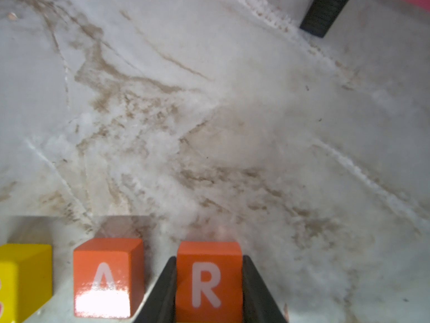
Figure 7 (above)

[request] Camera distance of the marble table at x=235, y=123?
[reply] 10.0 cm
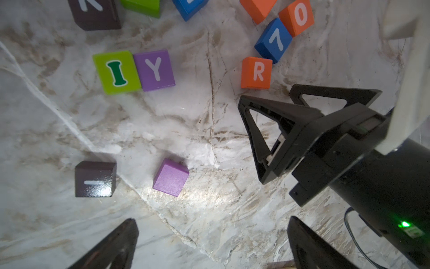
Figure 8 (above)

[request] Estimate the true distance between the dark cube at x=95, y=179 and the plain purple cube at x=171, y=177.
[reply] 6.9 cm
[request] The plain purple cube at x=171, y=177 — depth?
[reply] 16.2 cm
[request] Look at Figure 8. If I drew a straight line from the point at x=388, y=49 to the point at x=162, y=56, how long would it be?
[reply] 34.1 cm
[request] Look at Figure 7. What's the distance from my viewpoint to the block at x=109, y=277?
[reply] 8.7 cm
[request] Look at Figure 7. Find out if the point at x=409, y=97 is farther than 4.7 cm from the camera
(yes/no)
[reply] Yes
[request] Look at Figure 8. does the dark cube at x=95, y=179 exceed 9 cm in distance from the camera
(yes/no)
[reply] Yes
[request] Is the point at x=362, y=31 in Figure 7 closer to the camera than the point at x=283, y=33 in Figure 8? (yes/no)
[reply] Yes
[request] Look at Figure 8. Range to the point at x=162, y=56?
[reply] 13.3 cm
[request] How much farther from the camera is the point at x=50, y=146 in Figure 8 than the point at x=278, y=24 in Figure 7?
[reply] 3.8 cm
